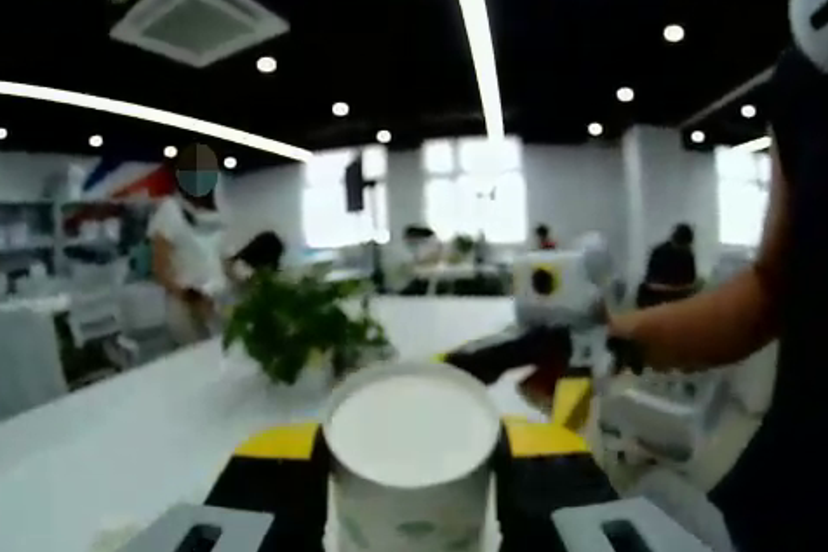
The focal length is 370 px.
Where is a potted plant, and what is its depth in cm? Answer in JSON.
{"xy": [293, 324], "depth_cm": 75.7}
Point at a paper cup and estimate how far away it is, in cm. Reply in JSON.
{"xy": [413, 429], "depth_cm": 9.8}
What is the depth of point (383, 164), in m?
5.961
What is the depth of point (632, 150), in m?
4.248
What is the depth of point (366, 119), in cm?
522.7
